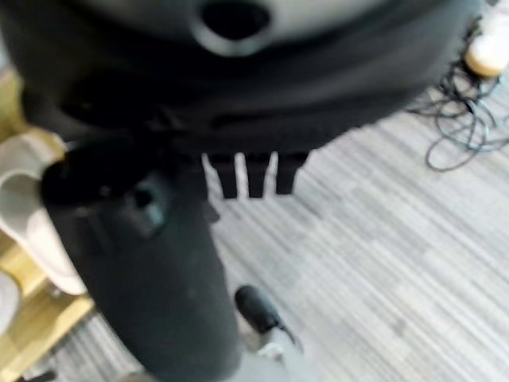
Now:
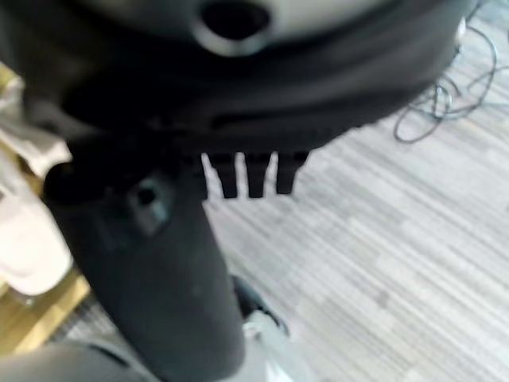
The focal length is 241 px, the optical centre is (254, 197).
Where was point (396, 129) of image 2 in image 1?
[428, 155]
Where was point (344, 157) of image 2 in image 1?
[373, 179]
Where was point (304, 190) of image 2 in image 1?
[329, 208]
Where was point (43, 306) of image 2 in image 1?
[69, 297]
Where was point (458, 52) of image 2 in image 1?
[498, 83]
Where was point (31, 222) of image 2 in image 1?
hidden
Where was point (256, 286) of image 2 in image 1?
[273, 299]
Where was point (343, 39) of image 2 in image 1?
on the gripper
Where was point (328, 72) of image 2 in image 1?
on the gripper
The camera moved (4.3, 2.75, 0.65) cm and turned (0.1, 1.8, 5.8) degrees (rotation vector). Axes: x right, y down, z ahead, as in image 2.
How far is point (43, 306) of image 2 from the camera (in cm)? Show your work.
In image 1: (69, 297)
Lens distortion: small
Without the rotation = (69, 297) rotated by (-0.1, -1.8, -5.8) degrees = (68, 319)
Shift in x = 68 − 43 = 25 px
Pixels from centre = 68 − 254 = -186 px
Depth = (focal length × move right − pixels from centre × move ahead) ÷ shift = (241 × 4.3 − (-186) × 0.65) ÷ 25 = (1036.3 − (-120.9)) ÷ 25 = 1157.2 ÷ 25 = 46.3 cm
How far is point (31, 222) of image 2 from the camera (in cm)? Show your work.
In image 1: hidden, so can't triangulate
Estimated depth ≈ 28.9 cm
